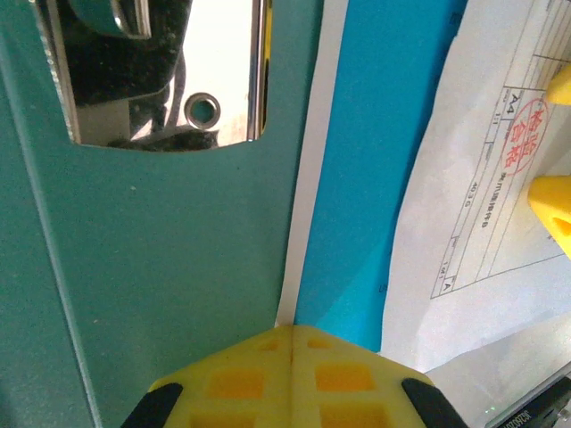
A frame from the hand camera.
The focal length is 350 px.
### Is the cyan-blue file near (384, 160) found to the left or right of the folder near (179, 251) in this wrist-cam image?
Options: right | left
right

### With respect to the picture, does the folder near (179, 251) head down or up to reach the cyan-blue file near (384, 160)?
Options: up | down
up

